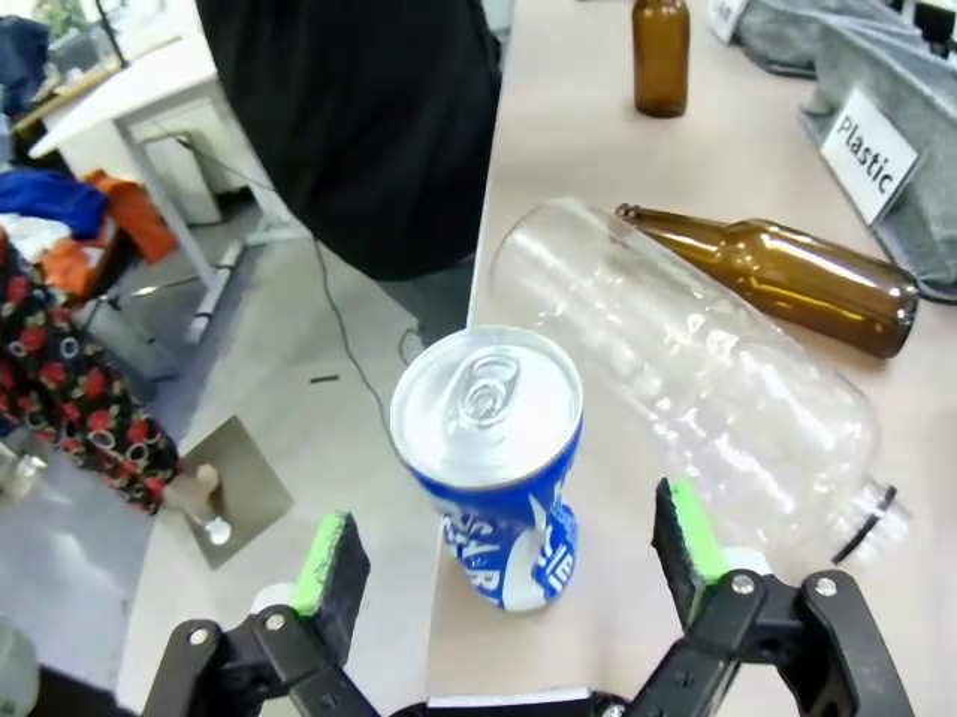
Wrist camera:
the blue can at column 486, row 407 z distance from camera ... 5.6 inches.
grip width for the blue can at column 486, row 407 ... 1.7 inches.
